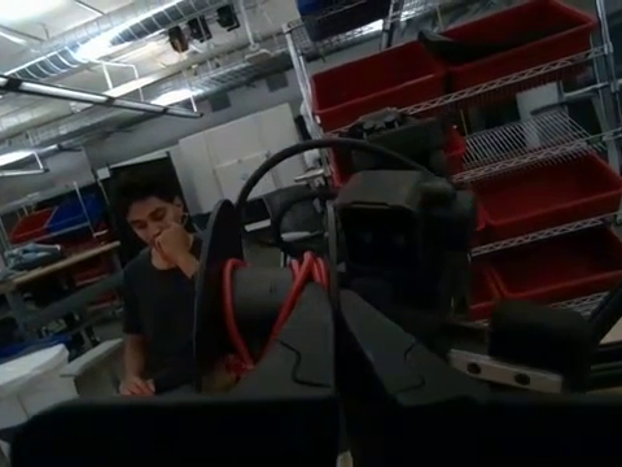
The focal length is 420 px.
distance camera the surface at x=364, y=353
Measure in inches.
~3.0 in

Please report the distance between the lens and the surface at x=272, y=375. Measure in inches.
~2.5 in

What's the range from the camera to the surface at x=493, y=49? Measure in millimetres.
~1734 mm

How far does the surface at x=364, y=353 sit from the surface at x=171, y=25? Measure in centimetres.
~443.8 cm

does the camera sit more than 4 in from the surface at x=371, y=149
yes

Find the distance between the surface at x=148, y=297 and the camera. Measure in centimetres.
~137.9 cm

